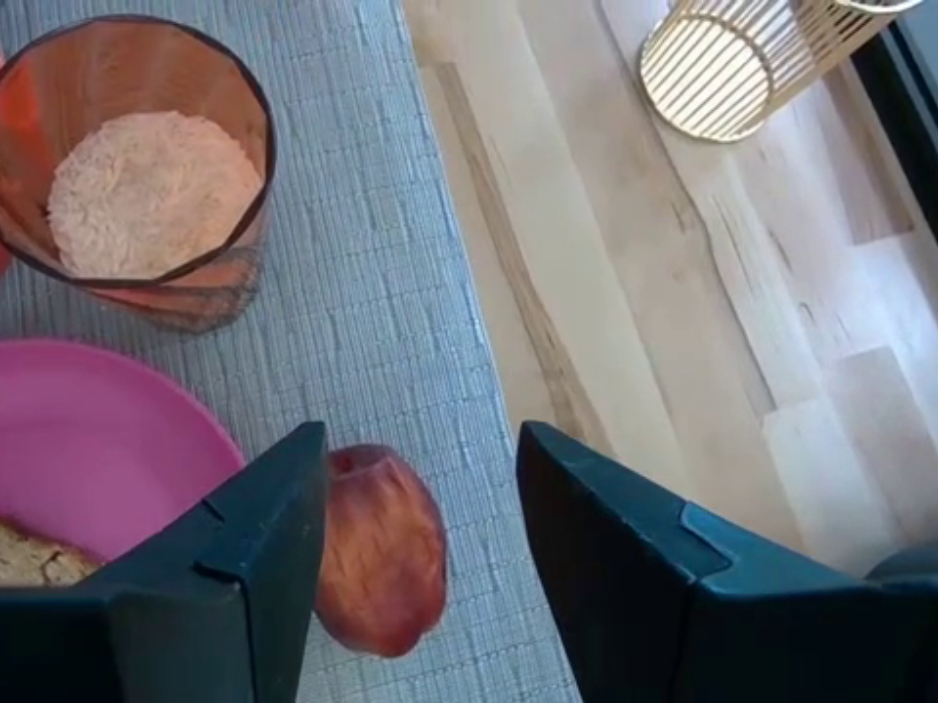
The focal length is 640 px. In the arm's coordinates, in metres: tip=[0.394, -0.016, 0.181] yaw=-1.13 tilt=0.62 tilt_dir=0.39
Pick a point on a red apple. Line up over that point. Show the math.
Red apple: at (382, 547)
Where the gripper would land: (390, 497)
Gap right in the image ≈ -0.003 m
Gap up in the image ≈ -0.018 m
Image right, in the arm's axes = (cos(yaw), sin(yaw)) = (cos(-1.13), sin(-1.13)) = (0.427, -0.904)
Image up, in the arm's axes = (-sin(yaw), cos(yaw)) = (0.904, 0.427)
Move = gap right * image right + gap up * image up = -0.003 * (0.427, -0.904) + (-0.018) * (0.904, 0.427) = (-0.018, -0.005) m
Target = tip + move = (0.394, -0.016) + (-0.018, -0.005) = (0.376, -0.021) m
Length of the move = sqrt((-0.018)^2 + (-0.005)^2) = 0.019 m
Lined up before moving (within 0.02 m)? 0.019 < 0.02, so yes
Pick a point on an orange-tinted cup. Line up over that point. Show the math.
Orange-tinted cup: at (122, 166)
Where the gripper would land: (390, 497)
Gap right in the image ≈ -0.097 m
Gap up in the image ≈ 0.111 m
Image right, in the arm's axes = (cos(yaw), sin(yaw)) = (cos(-1.13), sin(-1.13)) = (0.427, -0.904)
Image up, in the arm's axes = (-sin(yaw), cos(yaw)) = (0.904, 0.427)
Move = gap right * image right + gap up * image up = -0.097 * (0.427, -0.904) + 0.111 * (0.904, 0.427) = (0.059, 0.135) m
Target = tip + move = (0.394, -0.016) + (0.059, 0.135) = (0.453, 0.119) m
Length of the move = sqrt(0.059^2 + 0.135^2) = 0.147 m
Lined up before moving (within 0.02 m)? 0.147 >= 0.02, so no
